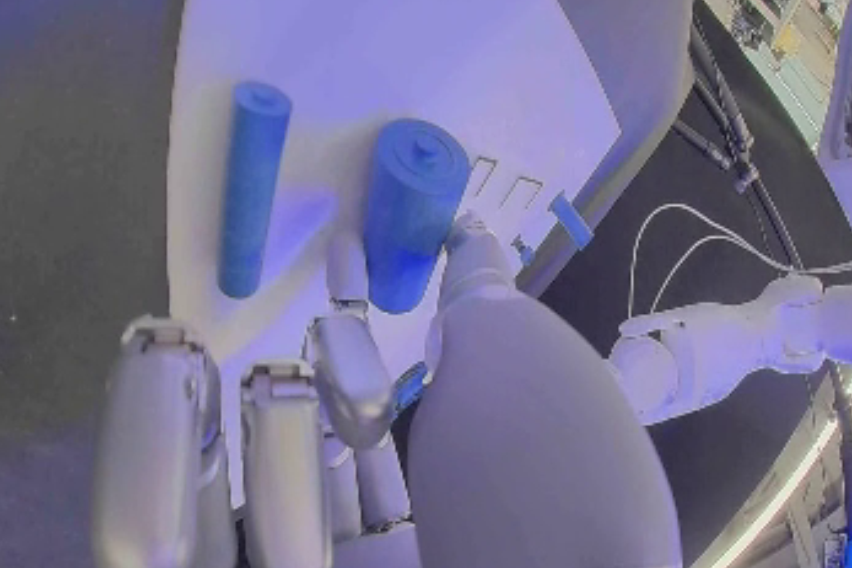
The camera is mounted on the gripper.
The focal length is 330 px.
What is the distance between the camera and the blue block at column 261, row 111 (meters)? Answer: It's 0.061 m away.
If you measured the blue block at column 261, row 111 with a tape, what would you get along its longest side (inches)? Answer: Probably 1.9 in.
